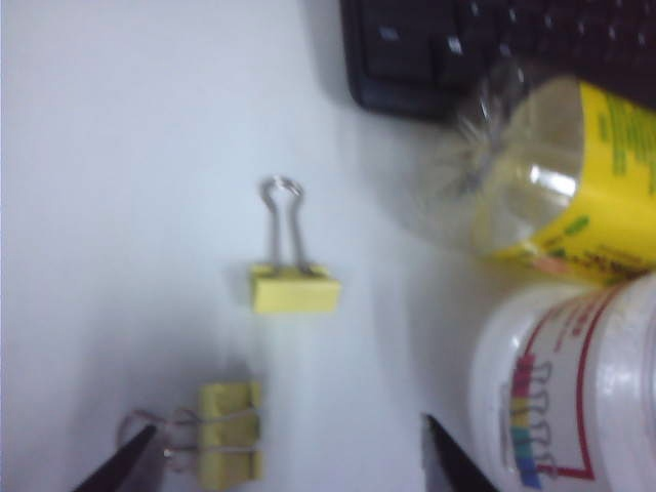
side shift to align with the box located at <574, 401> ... right: 0.073 meters
